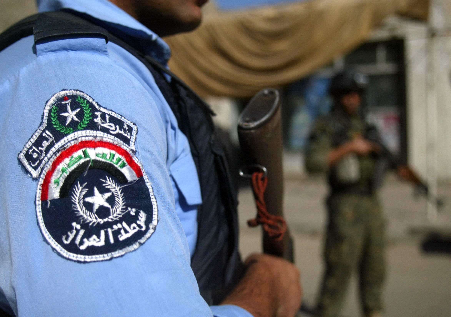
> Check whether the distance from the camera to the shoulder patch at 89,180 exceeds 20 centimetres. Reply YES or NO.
YES
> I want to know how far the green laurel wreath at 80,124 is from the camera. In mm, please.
429 millimetres
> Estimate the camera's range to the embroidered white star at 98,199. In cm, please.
42.1 centimetres
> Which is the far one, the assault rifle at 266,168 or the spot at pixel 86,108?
the assault rifle at 266,168
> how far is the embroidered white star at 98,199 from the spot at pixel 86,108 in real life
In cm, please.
7.4 centimetres
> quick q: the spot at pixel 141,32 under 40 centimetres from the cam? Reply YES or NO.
NO
